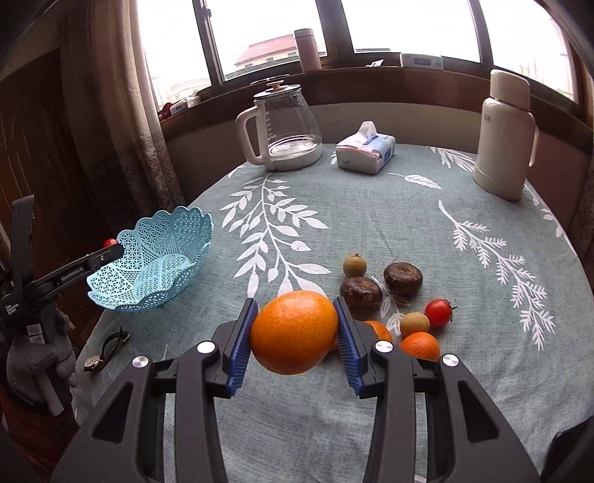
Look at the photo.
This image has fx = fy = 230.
How far away from the viewer does the surface at [421, 412] sit?

12.6 cm

Estimate how far from the lens the surface at [376, 367] is.

6.8 cm

Which is farther from the spot the photo was taken from, the surface at [289, 175] or the surface at [233, 426]?

the surface at [289, 175]

